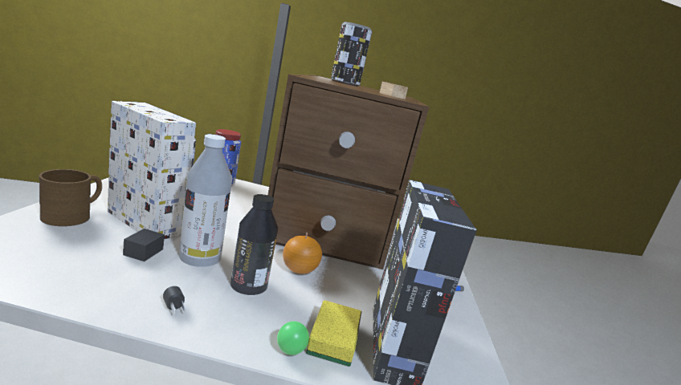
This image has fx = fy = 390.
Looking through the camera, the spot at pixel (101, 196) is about 31.3 inches away.
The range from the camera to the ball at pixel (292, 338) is 18.4 inches.
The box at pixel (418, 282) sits 17.0 inches from the camera.
